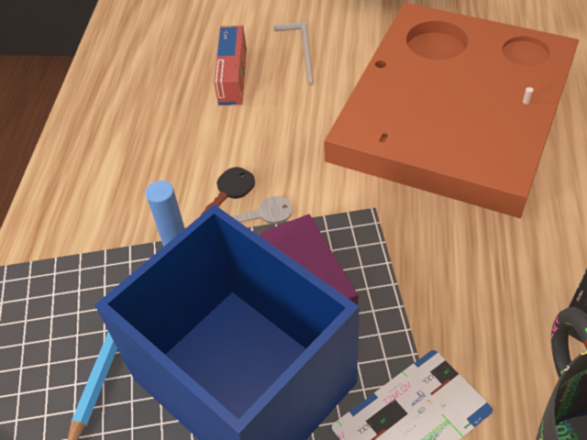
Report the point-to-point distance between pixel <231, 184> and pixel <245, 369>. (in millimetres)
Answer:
160
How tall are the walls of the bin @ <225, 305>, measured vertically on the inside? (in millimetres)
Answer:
88
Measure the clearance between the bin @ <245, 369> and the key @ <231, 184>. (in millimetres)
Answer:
68
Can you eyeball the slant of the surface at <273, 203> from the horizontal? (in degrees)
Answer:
0
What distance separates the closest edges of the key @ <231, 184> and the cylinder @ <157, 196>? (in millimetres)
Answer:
24
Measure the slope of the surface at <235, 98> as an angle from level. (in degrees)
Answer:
90
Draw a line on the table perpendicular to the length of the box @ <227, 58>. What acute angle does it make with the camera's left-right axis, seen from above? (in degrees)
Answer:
5
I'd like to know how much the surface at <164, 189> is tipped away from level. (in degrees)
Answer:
0
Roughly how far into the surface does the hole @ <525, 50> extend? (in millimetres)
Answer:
5
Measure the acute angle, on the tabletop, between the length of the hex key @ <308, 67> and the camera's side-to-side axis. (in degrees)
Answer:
86
